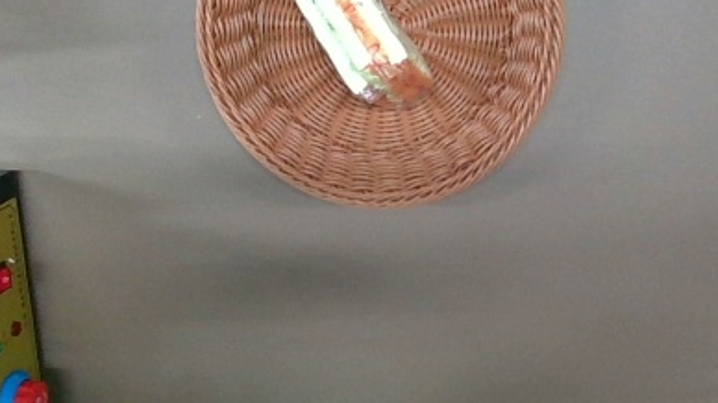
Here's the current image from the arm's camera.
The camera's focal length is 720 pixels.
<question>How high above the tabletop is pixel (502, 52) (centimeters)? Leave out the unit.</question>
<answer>1.6</answer>
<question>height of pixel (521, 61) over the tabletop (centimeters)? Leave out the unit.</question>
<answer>2.8</answer>
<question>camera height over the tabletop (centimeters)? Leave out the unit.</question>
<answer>64.2</answer>
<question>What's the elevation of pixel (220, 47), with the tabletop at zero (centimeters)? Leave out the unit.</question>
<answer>4.1</answer>
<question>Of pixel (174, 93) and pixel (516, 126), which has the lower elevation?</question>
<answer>pixel (174, 93)</answer>
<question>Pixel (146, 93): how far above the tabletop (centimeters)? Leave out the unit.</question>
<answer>0.0</answer>
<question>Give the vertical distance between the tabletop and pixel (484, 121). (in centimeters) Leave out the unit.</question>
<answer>2.4</answer>
